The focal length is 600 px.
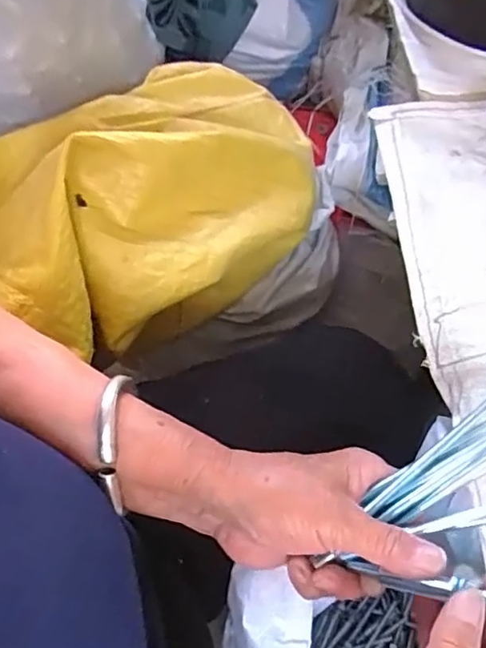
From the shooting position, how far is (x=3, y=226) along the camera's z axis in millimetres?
478

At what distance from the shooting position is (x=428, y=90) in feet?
1.73

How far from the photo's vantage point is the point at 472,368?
0.39 m

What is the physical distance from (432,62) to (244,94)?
0.659 feet

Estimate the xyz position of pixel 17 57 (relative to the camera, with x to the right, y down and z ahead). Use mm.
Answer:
(-188, -224, 554)

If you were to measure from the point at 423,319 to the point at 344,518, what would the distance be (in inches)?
6.98

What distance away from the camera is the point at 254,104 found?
2.114 feet

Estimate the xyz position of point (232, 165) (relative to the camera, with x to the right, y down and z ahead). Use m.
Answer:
(-0.005, -0.135, 0.539)

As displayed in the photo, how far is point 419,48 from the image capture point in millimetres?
529

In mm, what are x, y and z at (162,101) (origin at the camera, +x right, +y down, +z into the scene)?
(-72, -210, 604)

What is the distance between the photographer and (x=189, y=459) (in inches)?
12.64

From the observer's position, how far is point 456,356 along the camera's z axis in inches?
15.68

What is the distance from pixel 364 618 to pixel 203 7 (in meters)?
0.75

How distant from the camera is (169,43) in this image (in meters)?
0.79

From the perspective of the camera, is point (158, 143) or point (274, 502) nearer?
point (274, 502)

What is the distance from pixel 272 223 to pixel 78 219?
164mm

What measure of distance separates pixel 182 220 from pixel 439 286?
228 millimetres

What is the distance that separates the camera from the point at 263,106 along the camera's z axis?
650 millimetres

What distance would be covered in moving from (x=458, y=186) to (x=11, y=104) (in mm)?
409
